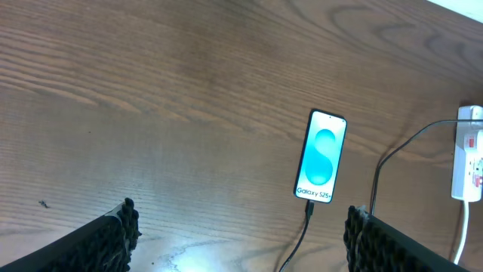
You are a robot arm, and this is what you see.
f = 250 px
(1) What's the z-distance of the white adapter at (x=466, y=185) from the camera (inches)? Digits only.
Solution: 20.2
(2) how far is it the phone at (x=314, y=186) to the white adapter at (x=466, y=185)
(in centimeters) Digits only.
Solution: 35.3
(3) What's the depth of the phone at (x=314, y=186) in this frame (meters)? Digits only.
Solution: 0.438
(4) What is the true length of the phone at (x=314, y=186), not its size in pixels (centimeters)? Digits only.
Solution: 15.8
